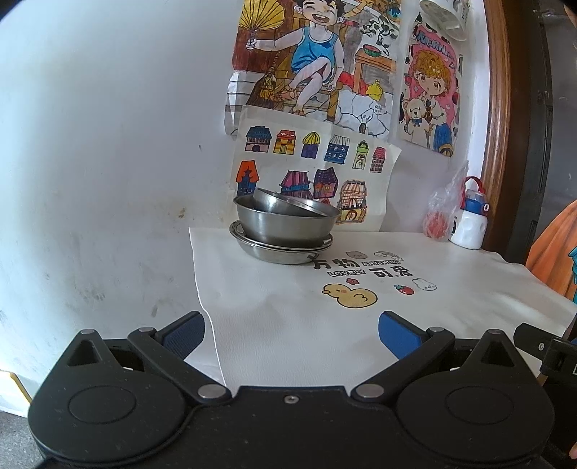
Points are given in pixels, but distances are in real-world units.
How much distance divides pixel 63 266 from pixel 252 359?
0.47 metres

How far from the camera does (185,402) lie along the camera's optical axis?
0.06m

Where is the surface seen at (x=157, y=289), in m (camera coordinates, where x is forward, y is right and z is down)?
(0.494, -0.274, 0.081)

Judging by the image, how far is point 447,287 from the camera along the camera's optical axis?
393 mm

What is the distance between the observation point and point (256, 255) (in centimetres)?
38.8

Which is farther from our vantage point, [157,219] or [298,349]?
[157,219]

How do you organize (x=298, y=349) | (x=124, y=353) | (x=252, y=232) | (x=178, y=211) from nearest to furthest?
(x=124, y=353)
(x=298, y=349)
(x=252, y=232)
(x=178, y=211)

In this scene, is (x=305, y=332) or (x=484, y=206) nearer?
(x=305, y=332)

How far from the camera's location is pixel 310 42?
1.354ft

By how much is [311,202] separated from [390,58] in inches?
16.50

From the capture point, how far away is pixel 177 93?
1.234 ft

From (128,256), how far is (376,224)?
55.4 centimetres

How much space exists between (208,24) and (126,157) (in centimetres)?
28.2

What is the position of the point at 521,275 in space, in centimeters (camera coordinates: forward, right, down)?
(48.2, 56.4, 6.3)

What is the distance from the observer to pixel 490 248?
695 mm

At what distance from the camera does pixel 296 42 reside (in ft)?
1.32

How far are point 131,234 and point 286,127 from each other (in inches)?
13.94

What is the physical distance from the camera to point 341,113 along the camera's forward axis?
502 mm

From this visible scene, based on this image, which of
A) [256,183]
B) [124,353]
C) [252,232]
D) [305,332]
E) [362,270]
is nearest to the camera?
[124,353]

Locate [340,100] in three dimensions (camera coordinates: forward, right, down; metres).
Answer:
(0.490, 0.099, -0.309)

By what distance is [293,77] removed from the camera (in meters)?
0.44

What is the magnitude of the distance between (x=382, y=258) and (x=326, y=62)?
0.41 metres

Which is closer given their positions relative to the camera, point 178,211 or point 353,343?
point 353,343
